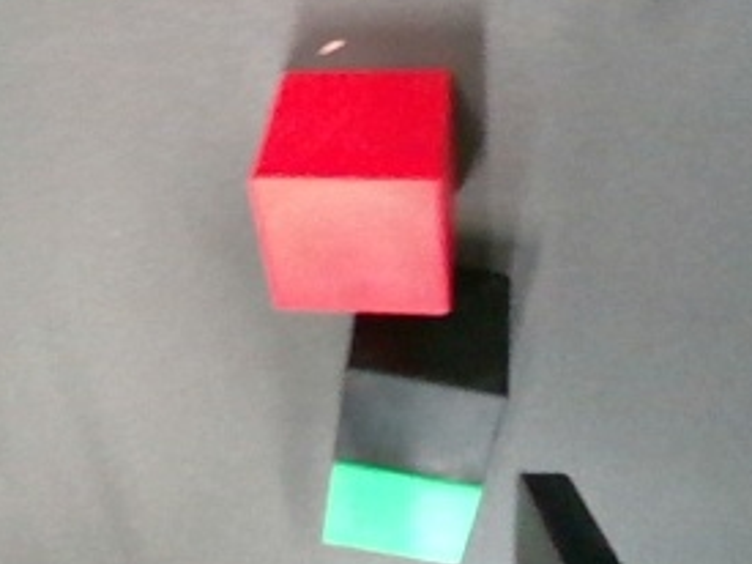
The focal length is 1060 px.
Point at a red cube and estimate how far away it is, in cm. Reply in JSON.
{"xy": [351, 176], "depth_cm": 18.6}
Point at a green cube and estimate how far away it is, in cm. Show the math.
Position in the image: (384, 510)
Opposite edges: (329, 501), (472, 525)
Span in pixels = sqrt((472 - 329)**2 + (525 - 501)**2) = 145 px
Physical span ~ 3.3 cm
Distance = focal length * physical span / span in pixels = 1060 * 3.3 / 145 = 24.1 cm
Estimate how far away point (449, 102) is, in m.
0.205
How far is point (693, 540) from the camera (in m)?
0.287
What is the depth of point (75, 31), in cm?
21.9
